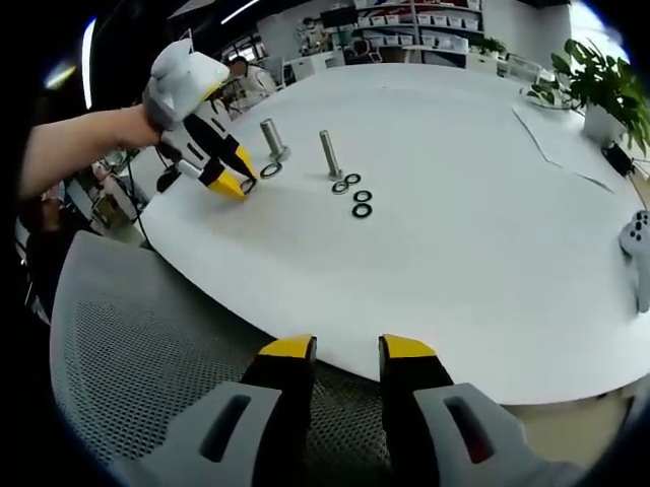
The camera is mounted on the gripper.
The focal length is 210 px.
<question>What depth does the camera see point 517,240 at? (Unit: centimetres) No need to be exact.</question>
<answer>Approx. 14 cm</answer>
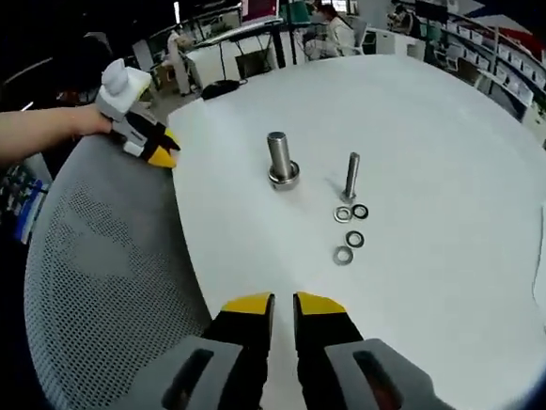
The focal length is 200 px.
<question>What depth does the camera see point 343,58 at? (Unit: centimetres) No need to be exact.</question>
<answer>Approx. 60 cm</answer>
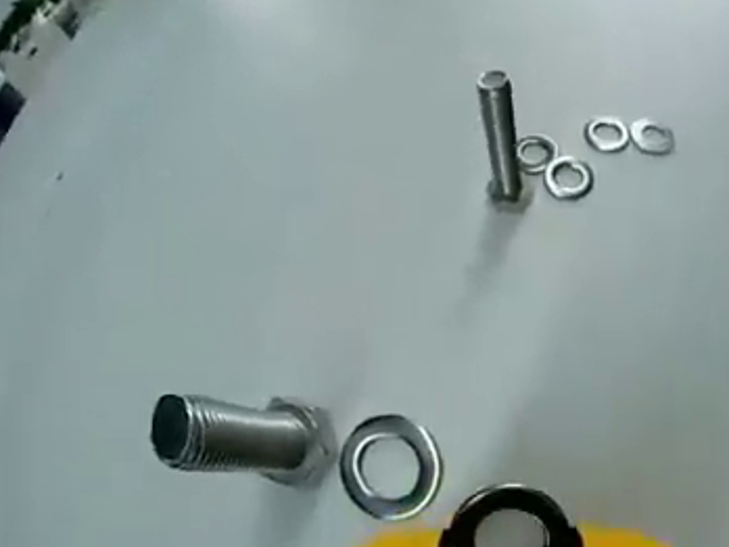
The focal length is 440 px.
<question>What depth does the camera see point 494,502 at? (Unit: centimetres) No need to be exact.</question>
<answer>Approx. 12 cm</answer>
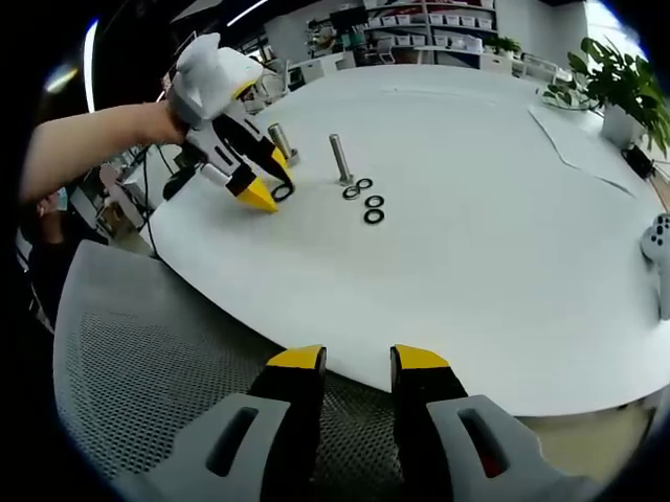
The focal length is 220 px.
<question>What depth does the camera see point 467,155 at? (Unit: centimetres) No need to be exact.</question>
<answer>Approx. 23 cm</answer>
